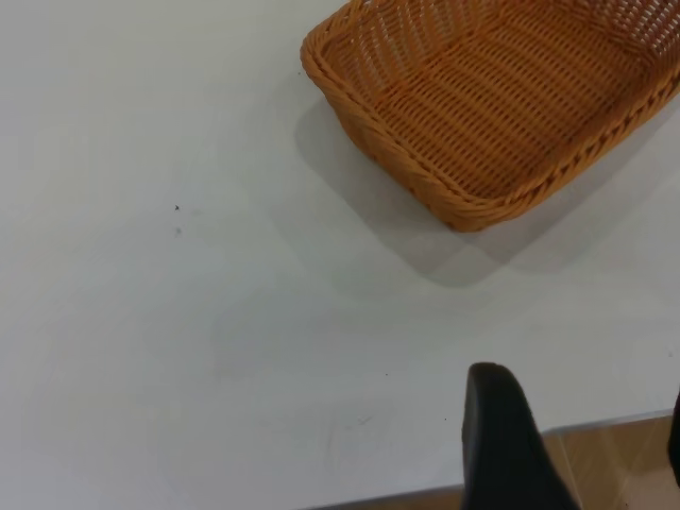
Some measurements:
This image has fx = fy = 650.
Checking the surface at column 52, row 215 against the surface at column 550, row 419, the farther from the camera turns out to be the surface at column 52, row 215.
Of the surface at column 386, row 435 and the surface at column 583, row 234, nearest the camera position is the surface at column 386, row 435.
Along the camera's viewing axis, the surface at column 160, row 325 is 45.1 centimetres out.
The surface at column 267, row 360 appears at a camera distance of 43.9 centimetres.
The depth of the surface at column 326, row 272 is 46.9 centimetres.
